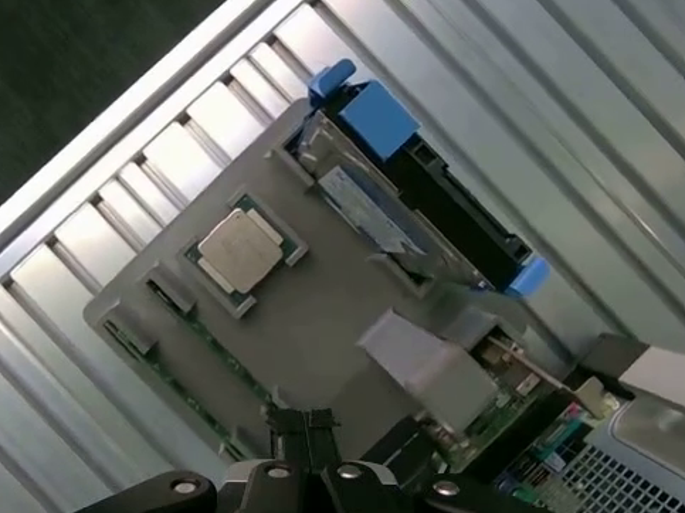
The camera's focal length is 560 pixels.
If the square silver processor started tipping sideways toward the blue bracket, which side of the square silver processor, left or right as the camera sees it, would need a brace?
right
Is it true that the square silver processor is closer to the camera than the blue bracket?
no
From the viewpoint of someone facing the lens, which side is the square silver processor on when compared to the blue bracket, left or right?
right
